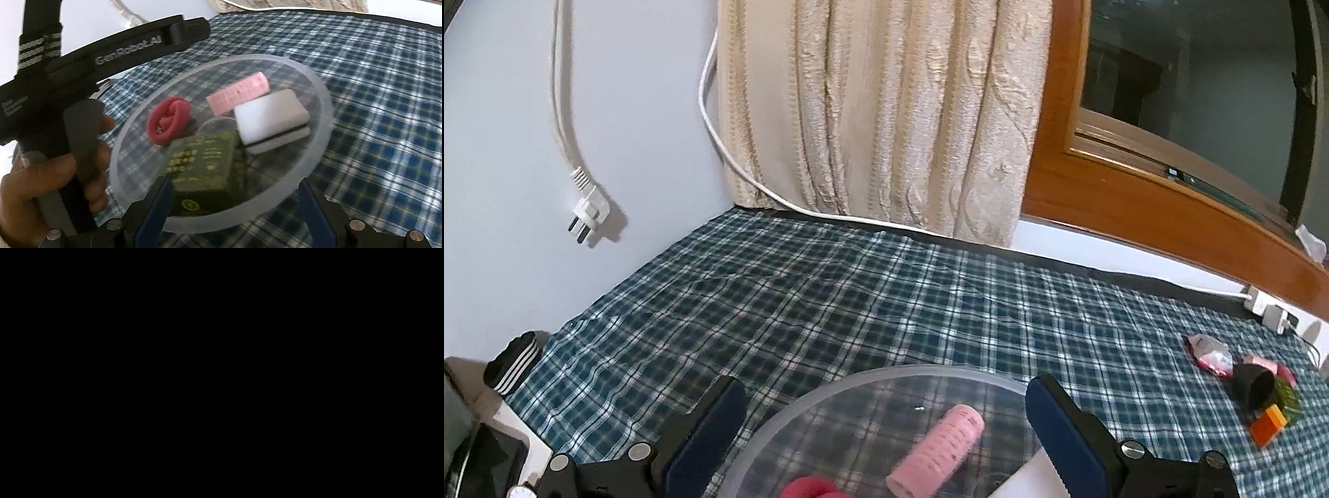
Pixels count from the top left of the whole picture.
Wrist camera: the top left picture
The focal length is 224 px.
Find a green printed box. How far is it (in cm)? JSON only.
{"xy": [205, 169], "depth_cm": 15.4}
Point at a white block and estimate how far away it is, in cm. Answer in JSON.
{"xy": [269, 111], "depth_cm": 18.8}
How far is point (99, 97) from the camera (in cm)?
44.1
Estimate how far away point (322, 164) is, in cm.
17.0
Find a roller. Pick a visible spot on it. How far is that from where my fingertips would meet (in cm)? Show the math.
Where the fingertips would meet: at (236, 182), depth: about 12.9 cm
Roller: at (236, 96), depth: about 24.1 cm
Forward = object depth - fingertip depth = 24.1 - 12.9 = 11.2 cm
Right of the fingertips: about 0.2 cm
Down from the fingertips: about -6.3 cm
Distance = sqrt(forward^2 + right^2 + down^2) = sqrt(11.2^2 + 0.2^2 + (-6.3)^2) = 12.9 cm
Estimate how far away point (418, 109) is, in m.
0.17
